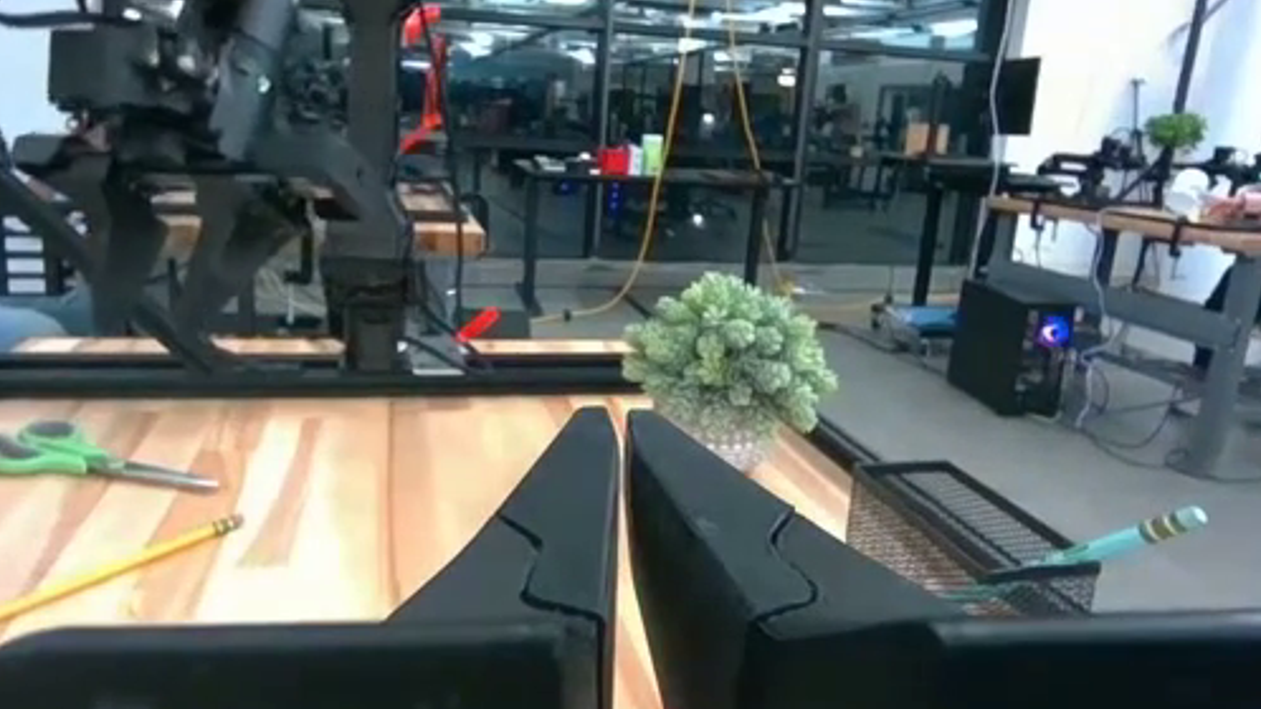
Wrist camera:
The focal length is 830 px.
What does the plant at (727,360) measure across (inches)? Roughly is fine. Something like 5 inches.
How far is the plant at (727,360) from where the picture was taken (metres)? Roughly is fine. About 0.57 metres.
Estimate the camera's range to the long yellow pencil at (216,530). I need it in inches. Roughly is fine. I'd say 19 inches.
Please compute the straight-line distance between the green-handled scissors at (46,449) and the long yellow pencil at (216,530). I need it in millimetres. I get 177 millimetres.
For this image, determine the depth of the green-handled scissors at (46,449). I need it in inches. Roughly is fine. Close to 23 inches.
